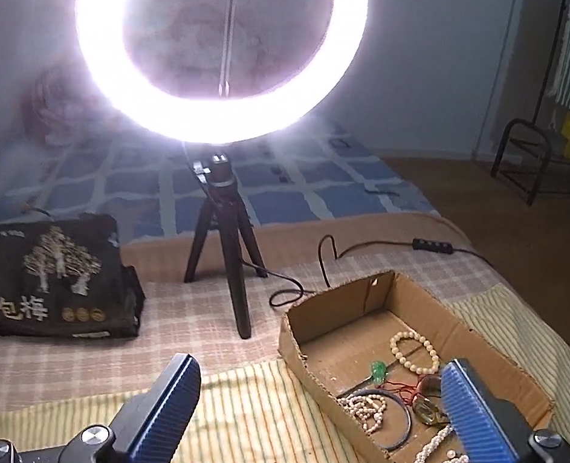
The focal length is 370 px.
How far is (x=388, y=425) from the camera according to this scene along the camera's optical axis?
0.32m

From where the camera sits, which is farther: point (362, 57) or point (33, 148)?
point (362, 57)

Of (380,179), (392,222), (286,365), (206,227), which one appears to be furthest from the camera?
(380,179)

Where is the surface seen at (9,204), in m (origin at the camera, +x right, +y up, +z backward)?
(-0.635, 0.076, -0.684)

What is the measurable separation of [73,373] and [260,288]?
26.5 centimetres

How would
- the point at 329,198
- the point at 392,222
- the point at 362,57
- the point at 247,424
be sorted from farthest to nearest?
1. the point at 362,57
2. the point at 329,198
3. the point at 392,222
4. the point at 247,424

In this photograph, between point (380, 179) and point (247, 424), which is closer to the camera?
point (247, 424)

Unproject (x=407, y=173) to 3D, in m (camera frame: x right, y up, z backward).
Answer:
(0.600, 0.296, -1.762)

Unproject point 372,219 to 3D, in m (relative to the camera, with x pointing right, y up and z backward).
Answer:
(0.158, 0.023, -0.665)

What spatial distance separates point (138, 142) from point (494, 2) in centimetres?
188.7

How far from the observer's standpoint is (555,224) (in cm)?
147.1

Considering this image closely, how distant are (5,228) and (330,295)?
37.7 centimetres

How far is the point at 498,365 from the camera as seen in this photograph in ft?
1.07

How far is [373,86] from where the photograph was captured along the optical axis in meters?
1.69

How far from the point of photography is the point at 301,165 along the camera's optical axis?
89.5 cm

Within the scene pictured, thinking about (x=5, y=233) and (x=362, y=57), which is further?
(x=362, y=57)

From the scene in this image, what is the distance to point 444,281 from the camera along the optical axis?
1.718 ft

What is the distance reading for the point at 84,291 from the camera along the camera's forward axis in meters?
0.36

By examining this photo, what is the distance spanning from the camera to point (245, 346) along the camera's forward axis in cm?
41.1

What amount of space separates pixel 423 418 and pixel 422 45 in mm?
1792

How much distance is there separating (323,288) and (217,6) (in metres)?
0.37

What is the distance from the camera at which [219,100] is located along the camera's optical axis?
33.0cm

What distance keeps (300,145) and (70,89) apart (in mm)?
690
